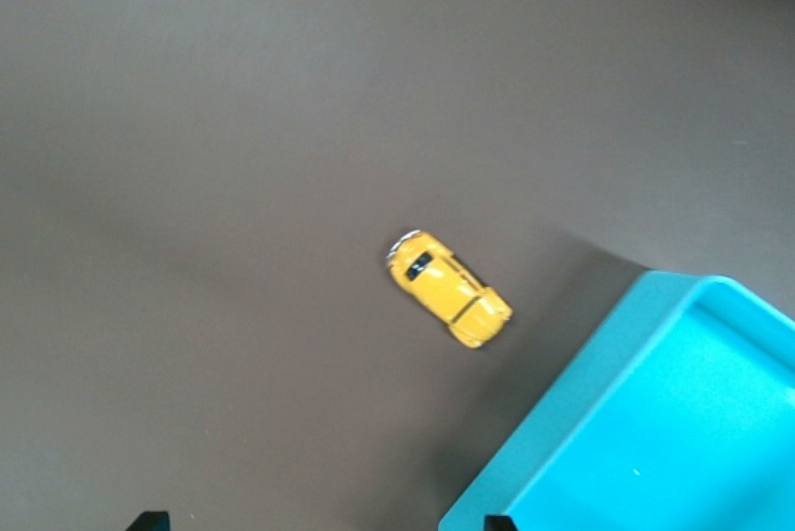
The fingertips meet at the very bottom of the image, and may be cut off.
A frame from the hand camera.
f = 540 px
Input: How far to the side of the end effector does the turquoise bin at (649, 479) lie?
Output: 26 cm right
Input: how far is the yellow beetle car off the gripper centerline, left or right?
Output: 6 cm right
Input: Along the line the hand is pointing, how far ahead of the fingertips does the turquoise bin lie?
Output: 29 cm
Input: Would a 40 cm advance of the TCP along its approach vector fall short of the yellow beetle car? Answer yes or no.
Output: no
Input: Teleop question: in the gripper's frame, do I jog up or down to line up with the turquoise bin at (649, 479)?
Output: down
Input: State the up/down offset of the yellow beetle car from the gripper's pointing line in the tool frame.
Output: 8 cm up
